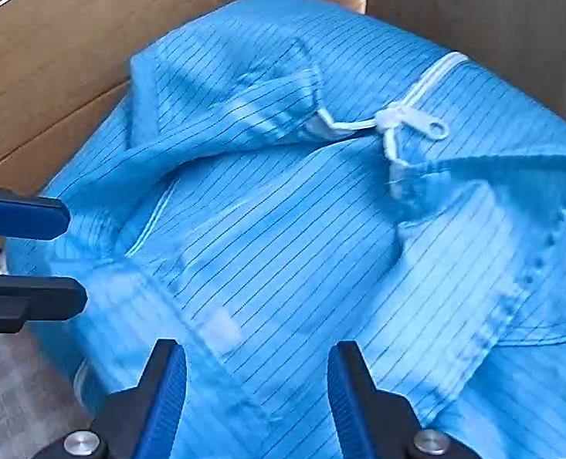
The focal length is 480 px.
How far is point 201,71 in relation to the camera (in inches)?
9.51

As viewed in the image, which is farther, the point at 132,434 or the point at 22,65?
the point at 22,65

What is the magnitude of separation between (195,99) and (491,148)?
0.147 meters

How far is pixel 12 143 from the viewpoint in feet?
0.843

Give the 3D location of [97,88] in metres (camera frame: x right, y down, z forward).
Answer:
(-0.114, -0.088, 0.272)

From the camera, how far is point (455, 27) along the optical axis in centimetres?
31.7

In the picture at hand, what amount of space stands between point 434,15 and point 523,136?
182 millimetres

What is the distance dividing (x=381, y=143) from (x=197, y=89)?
101 millimetres

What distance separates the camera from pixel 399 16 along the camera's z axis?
0.354m

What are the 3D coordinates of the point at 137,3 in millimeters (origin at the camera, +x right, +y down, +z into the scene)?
(-87, -139, 258)

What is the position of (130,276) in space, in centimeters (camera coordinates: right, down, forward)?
(-5.9, 1.8, 17.7)

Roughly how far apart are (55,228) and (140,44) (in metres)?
0.164

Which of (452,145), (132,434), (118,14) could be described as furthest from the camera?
(118,14)

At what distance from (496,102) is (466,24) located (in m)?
0.141

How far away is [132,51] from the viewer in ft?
0.893

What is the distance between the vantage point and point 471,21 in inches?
11.98

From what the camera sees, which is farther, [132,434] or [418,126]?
[418,126]

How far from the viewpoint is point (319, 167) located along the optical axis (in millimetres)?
207

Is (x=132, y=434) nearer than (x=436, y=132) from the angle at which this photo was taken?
Yes

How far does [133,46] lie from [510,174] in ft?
0.742

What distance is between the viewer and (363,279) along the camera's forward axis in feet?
0.606

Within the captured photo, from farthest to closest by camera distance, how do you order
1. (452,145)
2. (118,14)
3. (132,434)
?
(118,14)
(452,145)
(132,434)

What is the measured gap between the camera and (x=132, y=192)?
0.712 feet
